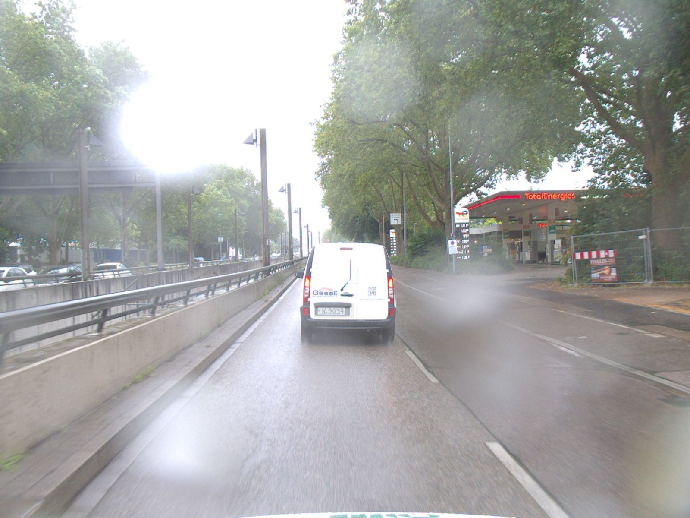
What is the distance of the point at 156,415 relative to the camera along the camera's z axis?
21.2ft

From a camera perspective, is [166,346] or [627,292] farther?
[627,292]

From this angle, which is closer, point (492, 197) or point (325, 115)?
point (325, 115)

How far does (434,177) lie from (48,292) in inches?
1460

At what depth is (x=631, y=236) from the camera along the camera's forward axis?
26.5 meters

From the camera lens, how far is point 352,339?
11934 mm

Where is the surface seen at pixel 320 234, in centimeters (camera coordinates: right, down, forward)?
(-43, -41, 1201)

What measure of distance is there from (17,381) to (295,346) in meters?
7.40

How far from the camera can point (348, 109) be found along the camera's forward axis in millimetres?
45902

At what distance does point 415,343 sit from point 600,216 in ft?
57.2

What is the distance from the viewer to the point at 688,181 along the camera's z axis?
26473mm

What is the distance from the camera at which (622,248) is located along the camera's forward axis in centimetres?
2518

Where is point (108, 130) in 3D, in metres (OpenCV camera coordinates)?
(-15.71, -8.18, 46.40)

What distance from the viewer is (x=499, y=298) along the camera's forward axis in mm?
24265

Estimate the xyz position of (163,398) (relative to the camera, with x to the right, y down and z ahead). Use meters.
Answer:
(-1.86, 1.36, 7.15)

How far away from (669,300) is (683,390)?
1150 centimetres

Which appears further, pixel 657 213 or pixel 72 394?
pixel 657 213

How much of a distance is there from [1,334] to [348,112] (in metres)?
42.1

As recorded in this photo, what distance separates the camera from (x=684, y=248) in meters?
26.1

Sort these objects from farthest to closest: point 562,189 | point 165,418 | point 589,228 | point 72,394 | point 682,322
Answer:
point 562,189 > point 589,228 > point 682,322 > point 165,418 > point 72,394

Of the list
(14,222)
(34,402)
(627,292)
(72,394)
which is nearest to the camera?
(34,402)

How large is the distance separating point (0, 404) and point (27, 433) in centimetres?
46

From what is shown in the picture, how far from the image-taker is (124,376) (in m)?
7.31
